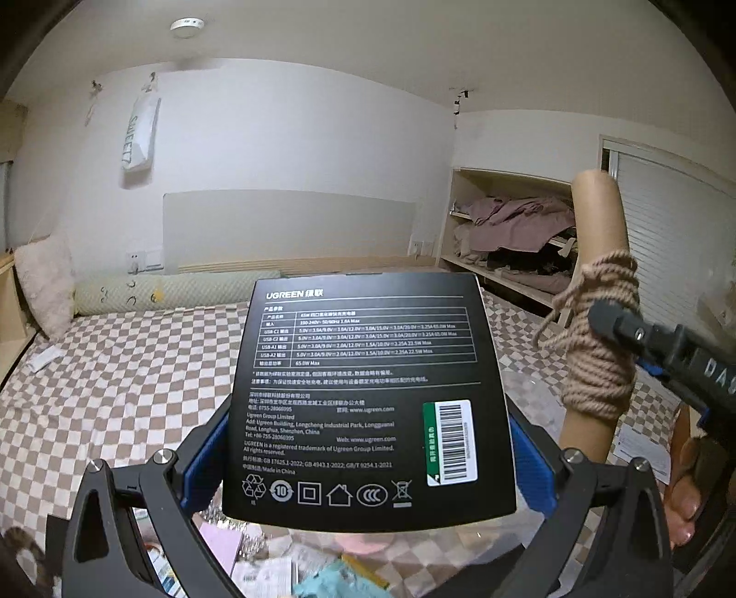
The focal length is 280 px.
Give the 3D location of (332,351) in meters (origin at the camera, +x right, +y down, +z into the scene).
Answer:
(-0.012, 0.013, 0.099)

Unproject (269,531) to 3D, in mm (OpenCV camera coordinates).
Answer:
(-140, 316, 306)

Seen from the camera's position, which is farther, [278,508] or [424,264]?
[424,264]

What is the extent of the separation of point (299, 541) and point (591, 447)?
0.383 m

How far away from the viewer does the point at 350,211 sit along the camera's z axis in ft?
3.943

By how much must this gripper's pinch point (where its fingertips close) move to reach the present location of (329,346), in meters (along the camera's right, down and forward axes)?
(-0.013, -0.024, -0.030)

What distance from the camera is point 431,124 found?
46.12 inches

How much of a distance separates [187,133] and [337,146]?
619mm

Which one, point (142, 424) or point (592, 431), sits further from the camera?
point (142, 424)

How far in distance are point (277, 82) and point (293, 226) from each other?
2.076 feet

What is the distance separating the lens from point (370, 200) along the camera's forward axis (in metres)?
1.224

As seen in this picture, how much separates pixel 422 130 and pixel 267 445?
1487 millimetres

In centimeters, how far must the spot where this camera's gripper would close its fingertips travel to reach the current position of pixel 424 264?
145.8

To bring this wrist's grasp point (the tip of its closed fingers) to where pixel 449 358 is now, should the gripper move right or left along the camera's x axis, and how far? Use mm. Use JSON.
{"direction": "right", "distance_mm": 30}

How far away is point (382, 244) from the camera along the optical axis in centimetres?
135.8

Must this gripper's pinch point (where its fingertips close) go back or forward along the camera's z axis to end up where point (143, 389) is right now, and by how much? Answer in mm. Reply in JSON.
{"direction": "forward", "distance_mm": 363}

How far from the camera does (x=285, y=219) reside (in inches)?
42.38

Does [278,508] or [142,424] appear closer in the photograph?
[278,508]

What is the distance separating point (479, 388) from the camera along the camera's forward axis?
8.9cm

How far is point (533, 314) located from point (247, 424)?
126.2cm

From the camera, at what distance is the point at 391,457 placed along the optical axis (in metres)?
0.079

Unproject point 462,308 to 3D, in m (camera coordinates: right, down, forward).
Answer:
(0.038, -0.003, 0.106)

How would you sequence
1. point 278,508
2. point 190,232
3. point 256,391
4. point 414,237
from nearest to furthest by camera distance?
point 278,508 → point 256,391 → point 190,232 → point 414,237

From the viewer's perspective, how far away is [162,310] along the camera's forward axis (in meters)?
0.802

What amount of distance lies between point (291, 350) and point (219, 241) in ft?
3.520

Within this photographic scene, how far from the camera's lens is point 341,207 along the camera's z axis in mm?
1170

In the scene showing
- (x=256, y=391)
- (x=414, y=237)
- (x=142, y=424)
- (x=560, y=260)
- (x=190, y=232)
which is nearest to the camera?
(x=256, y=391)
